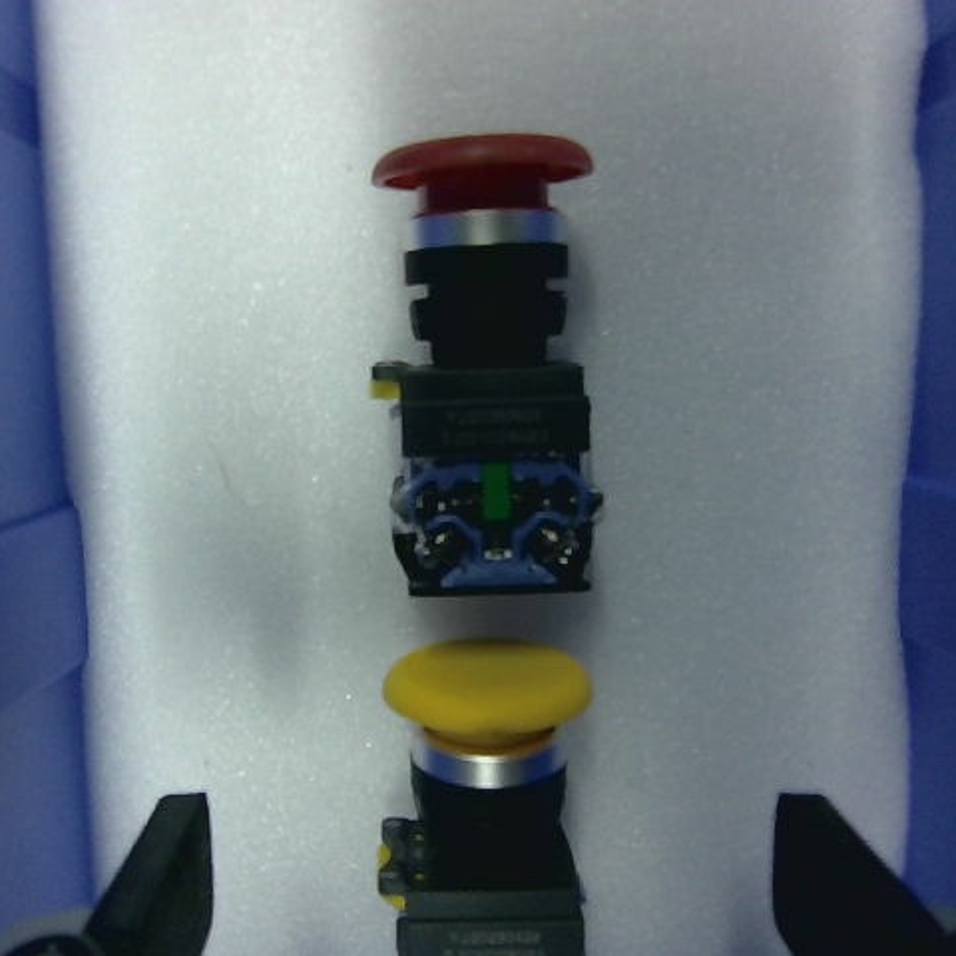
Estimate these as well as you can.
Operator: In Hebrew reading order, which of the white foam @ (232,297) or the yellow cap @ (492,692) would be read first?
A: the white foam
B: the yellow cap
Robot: B
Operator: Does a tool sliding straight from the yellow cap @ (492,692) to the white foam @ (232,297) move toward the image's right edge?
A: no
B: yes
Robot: A
